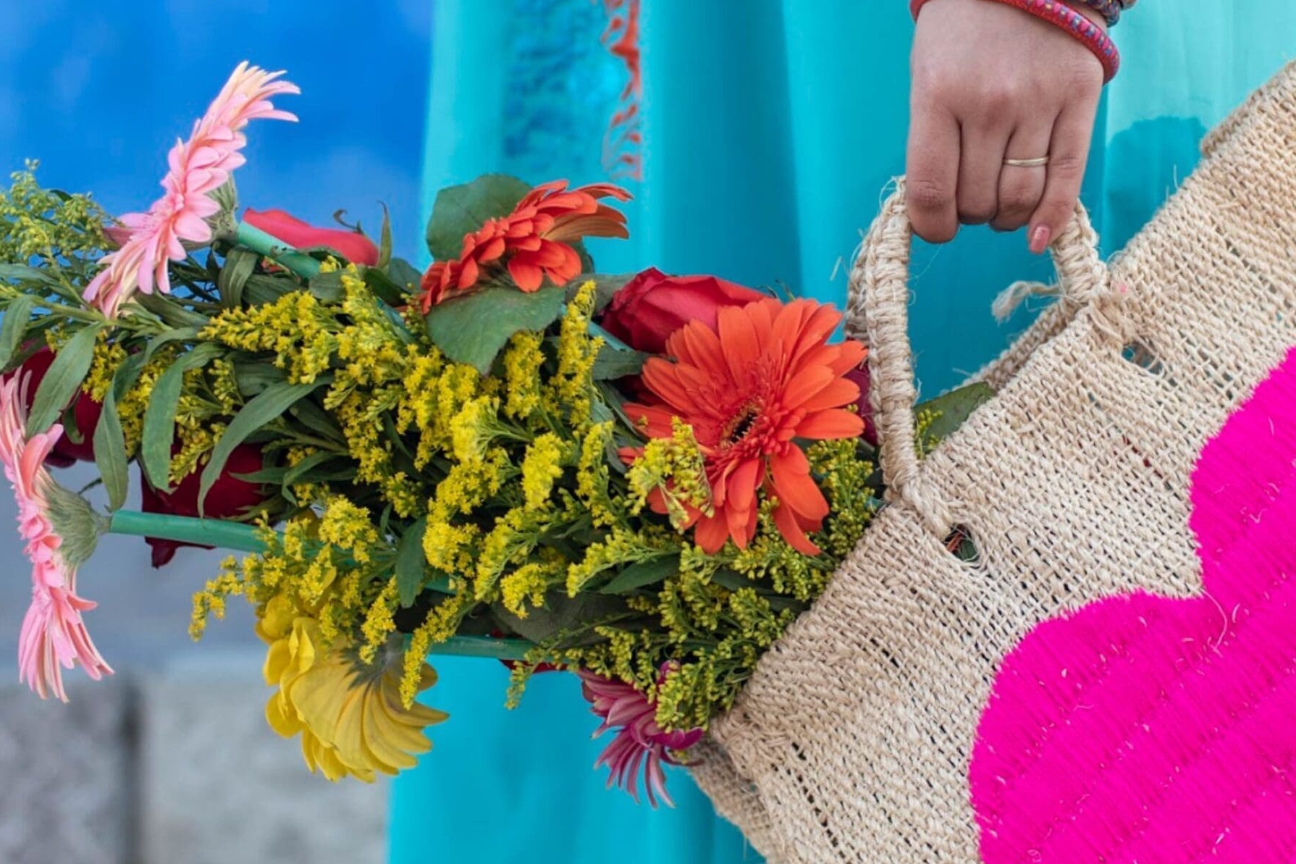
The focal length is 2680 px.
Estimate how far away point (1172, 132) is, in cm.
107.2
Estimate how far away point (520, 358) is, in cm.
89.1
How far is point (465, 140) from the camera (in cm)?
118.7
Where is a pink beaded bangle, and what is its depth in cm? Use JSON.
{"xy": [1023, 3], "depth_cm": 91.2}
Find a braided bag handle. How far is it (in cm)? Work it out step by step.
Location: (897, 354)
Endpoints: (878, 447), (1079, 206)
Size in the image = √((1079 - 878)² + (447 - 206)²) = 314 px
Real size ≈ 11.0 cm
Depth = focal length × real size / size in the image = 2680 × 11.0 / 314 = 93.9 cm
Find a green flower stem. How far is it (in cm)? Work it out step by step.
Location: (255, 544)
Endpoints: (122, 508), (526, 652)
Size in the image = √((526 - 122)² + (652 - 508)²) = 429 px
Real size ≈ 14.4 cm
Depth = focal length × real size / size in the image = 2680 × 14.4 / 429 = 90.0 cm
